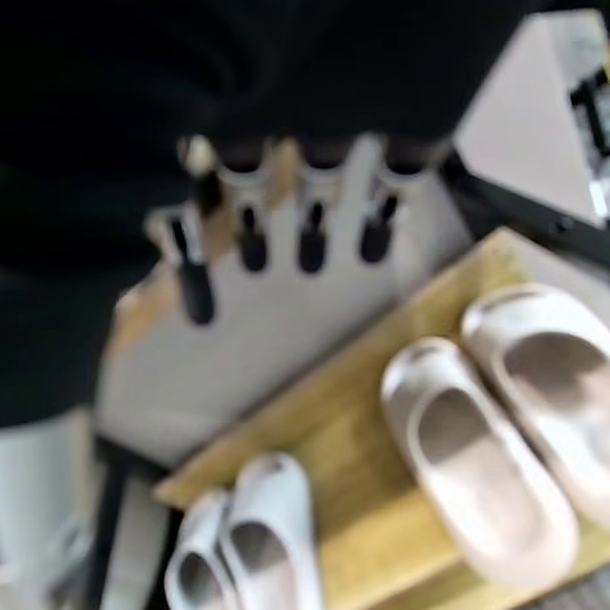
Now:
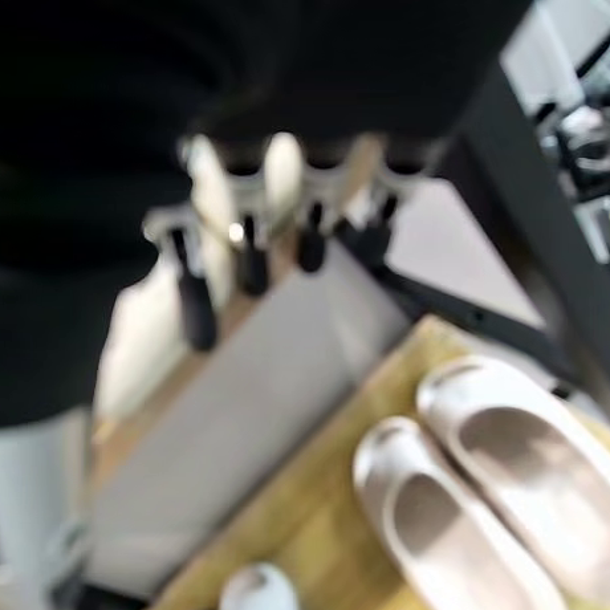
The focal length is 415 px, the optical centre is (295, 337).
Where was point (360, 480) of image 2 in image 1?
[387, 392]
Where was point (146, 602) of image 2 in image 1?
[169, 470]
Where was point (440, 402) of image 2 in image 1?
[488, 325]
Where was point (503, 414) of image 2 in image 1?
[557, 340]
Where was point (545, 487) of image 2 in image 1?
[583, 418]
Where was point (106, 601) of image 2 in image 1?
[135, 463]
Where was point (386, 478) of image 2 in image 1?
[416, 390]
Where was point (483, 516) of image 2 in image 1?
[511, 436]
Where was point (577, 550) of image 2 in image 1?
[604, 480]
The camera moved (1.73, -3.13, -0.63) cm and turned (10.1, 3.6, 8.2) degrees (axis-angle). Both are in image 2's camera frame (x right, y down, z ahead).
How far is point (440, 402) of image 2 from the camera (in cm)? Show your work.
Same point in image 1: (488, 325)
Lens distortion: small
Without the rotation = (488, 325) rotated by (-10.1, -3.6, -8.2) degrees = (460, 373)
Shift in y = 373 − 402 = -29 px
Pixels from centre = 373 − 337 = 36 px
Depth = (focal length × move down − pixels from centre × move ahead) / shift = (415 × (-3.13) − 36 × (-0.63)) / (-29) = (-1298.95 − (-22.68)) / (-29) = -1276.27 / (-29) = 44.0 cm
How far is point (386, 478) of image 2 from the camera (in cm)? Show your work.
Same point in image 1: (416, 390)
Lens distortion: small
Without the rotation = (416, 390) rotated by (-10.1, -3.6, -8.2) degrees = (404, 448)
Shift in y = 448 − 478 = -30 px
Pixels from centre = 448 − 337 = 111 px
Depth = (focal length × move down − pixels from centre × move ahead) / shift = (415 × (-3.13) − 111 × (-0.63)) / (-30) = (-1298.95 − (-69.93)) / (-30) = -1229.02 / (-30) = 41.0 cm
